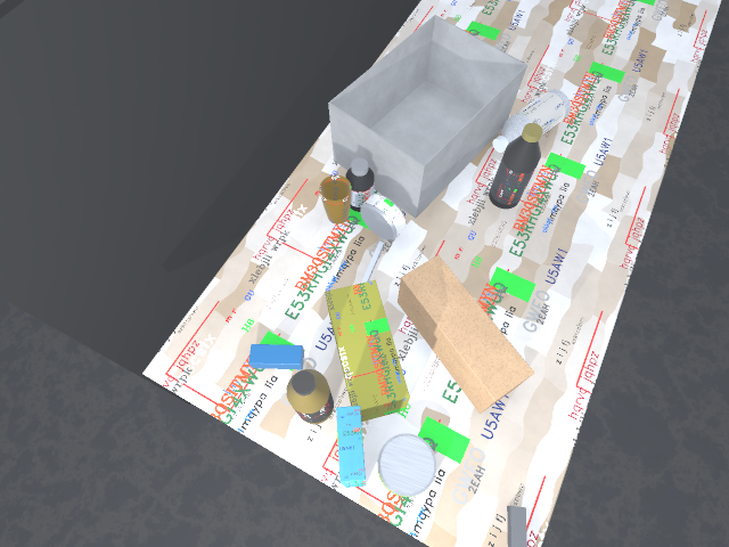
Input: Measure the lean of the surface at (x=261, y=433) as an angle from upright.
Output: Around 90 deg.
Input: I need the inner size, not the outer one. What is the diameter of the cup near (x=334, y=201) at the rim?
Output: Around 0.053 m.
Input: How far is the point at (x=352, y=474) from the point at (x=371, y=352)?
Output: Around 0.187 m.
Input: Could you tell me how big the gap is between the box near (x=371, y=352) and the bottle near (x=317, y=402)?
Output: Around 0.025 m.
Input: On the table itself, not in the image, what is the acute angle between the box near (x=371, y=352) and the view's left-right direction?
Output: Around 76 deg.
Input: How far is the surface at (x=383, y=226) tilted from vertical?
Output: Around 1 deg.
